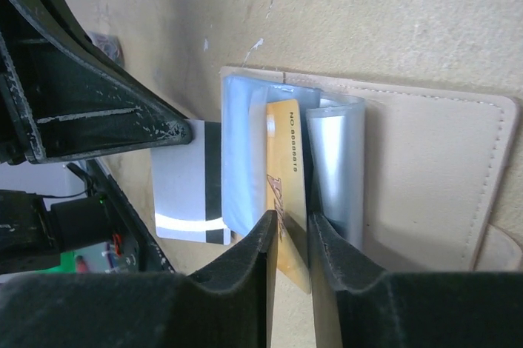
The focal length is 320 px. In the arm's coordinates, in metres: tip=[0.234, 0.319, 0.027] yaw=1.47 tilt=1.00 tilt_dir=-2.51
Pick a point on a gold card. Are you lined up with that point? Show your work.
Gold card: at (284, 147)
Where the gripper would land if lowered vertically: (292, 215)
Offset right in the image ≈ -0.001 m
Offset up in the image ≈ 0.032 m
Image right, in the arm's axes = (cos(yaw), sin(yaw)) = (cos(1.47), sin(1.47)) = (0.101, 0.995)
Image up, in the arm's axes = (-sin(yaw), cos(yaw)) = (-0.995, 0.101)
Move = offset right · image right + offset up · image up = -0.001 · (0.101, 0.995) + 0.032 · (-0.995, 0.101) = (-0.032, 0.002) m
New position = tip + move = (0.234, 0.319) + (-0.032, 0.002) = (0.202, 0.321) m
Distance to move = √((-0.032)² + 0.002²) = 0.032 m
Lined up (within 0.02 m)? 0.032 ≥ 0.02, so no
